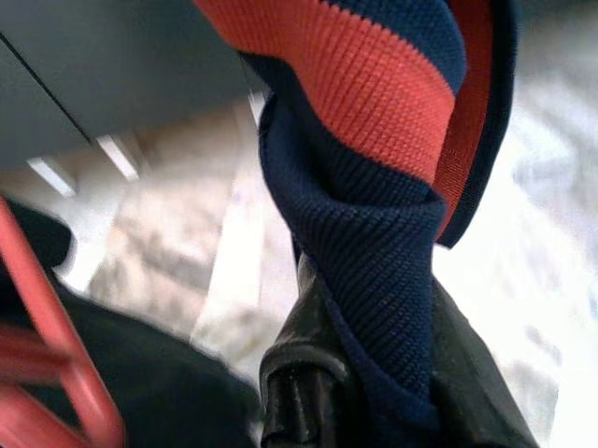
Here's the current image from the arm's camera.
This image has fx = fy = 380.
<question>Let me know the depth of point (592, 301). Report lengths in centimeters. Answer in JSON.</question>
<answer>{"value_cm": 69.0}</answer>
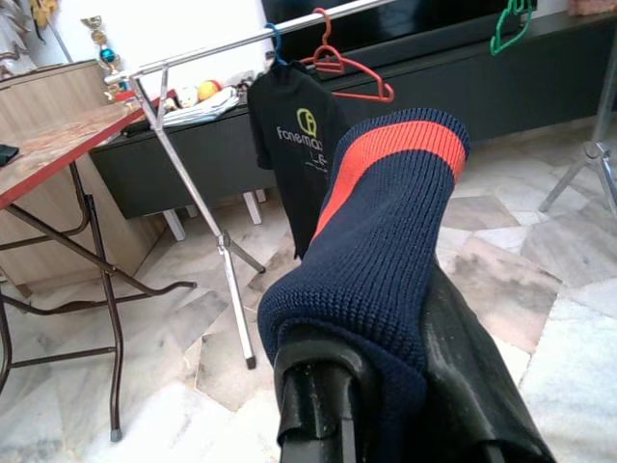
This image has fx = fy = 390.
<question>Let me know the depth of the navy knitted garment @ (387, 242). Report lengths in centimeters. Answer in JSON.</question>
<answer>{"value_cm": 6.7}</answer>
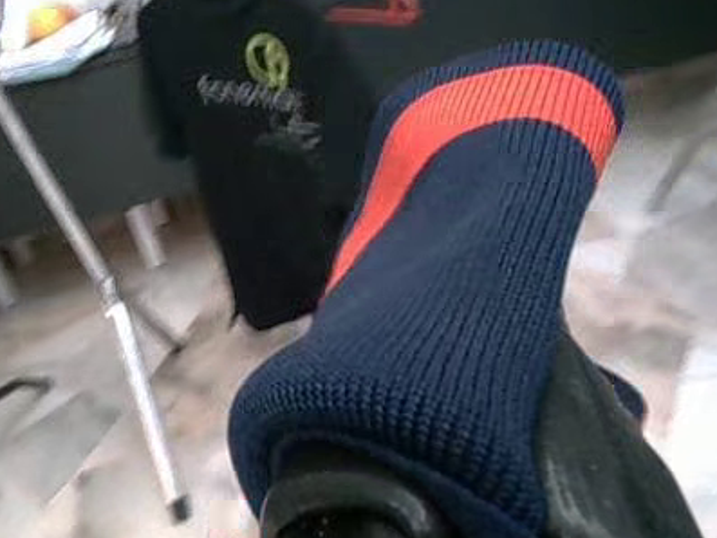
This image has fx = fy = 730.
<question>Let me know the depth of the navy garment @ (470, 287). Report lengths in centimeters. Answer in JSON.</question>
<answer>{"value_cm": 6.9}</answer>
